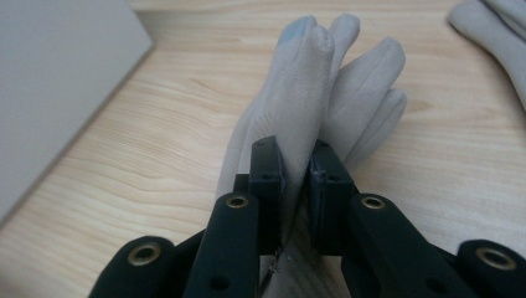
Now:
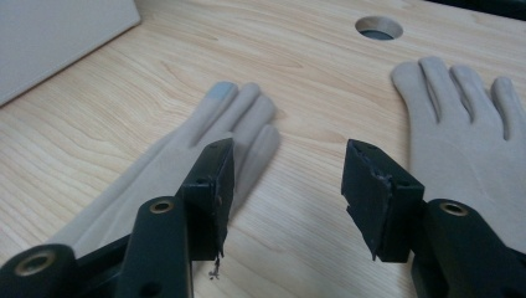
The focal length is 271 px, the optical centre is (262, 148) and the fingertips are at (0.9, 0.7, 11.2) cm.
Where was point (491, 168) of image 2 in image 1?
out of view
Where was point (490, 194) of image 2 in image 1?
out of view
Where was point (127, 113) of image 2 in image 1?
[176, 141]
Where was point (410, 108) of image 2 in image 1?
[492, 49]
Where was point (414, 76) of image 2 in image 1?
[480, 13]
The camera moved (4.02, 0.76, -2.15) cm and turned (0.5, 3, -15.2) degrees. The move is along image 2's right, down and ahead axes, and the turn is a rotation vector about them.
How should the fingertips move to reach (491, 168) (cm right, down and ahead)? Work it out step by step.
Match in image 1: out of view, so can't triangulate
Estimated depth ≈ 16.4 cm
Right of the camera ≈ 14.1 cm
Down from the camera ≈ 1.2 cm
Offset = (right, down, depth) − fingertips = (14.1, 1.2, 16.4) − (0.9, 0.7, 11.2) = (13.2, 0.5, 5.2) cm
Would closing now pinch that exact spot? no
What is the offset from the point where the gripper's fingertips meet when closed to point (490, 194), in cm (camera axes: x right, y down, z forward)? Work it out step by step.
Match in image 1: out of view, so can't triangulate
Estimated depth ≈ 15.5 cm
Right of the camera ≈ 13.2 cm
Down from the camera ≈ 2.6 cm
Offset = (right, down, depth) − fingertips = (13.2, 2.6, 15.5) − (0.9, 0.7, 11.2) = (12.3, 1.9, 4.3) cm
Would closing now pinch that exact spot? no
